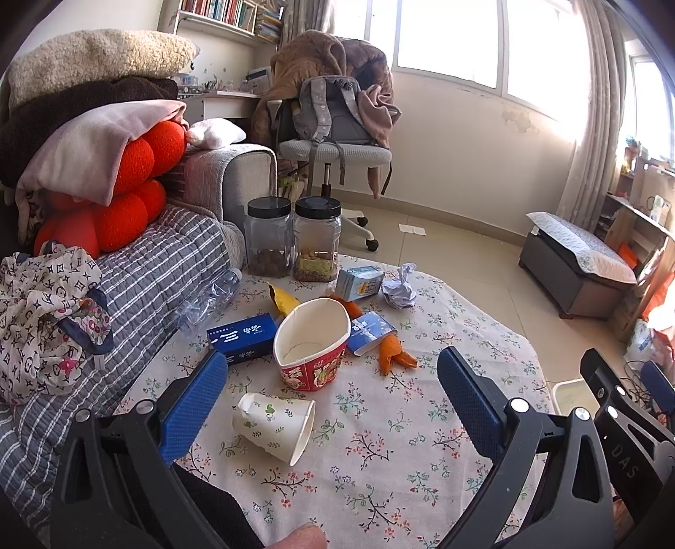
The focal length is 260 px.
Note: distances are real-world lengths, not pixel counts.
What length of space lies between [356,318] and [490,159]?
1733mm

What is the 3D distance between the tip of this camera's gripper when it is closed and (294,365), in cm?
16.5

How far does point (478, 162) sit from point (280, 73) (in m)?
1.403

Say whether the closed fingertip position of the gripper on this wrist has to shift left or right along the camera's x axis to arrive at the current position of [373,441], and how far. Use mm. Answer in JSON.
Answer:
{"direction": "right", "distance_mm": 52}

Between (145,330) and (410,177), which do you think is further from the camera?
(410,177)

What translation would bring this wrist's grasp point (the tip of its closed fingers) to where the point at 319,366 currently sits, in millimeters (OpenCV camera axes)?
(-15, 70, 174)

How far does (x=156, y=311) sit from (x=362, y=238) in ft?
3.846

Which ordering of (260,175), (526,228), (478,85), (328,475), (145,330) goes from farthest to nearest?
(526,228) → (478,85) → (260,175) → (145,330) → (328,475)

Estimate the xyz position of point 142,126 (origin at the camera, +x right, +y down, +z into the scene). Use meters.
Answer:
(-0.350, -0.282, 0.321)

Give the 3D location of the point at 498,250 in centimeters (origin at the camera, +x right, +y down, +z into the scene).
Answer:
(112.6, -20.1, 150.5)

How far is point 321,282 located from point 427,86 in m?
1.686

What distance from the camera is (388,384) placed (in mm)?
352

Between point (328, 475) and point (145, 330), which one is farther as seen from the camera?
point (145, 330)

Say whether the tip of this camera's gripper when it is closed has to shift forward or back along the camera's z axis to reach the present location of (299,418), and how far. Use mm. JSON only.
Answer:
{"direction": "forward", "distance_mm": 121}

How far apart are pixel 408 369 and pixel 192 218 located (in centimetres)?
49.0

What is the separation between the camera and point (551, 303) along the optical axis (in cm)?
101.7

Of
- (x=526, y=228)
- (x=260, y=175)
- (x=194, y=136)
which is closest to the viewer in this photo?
(x=194, y=136)

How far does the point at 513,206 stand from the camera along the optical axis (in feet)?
5.058

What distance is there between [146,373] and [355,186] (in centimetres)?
187.1

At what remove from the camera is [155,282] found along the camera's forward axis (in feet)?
1.144

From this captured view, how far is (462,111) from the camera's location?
4.423 ft

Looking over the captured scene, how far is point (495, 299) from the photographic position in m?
1.025

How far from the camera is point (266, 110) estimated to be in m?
1.000

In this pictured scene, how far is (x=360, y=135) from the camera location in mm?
1025

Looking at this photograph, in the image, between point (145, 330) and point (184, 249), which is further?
point (184, 249)

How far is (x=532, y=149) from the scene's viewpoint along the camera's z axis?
49.86 inches

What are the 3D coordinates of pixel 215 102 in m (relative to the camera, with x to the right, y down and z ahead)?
(-0.486, -0.737, 0.819)
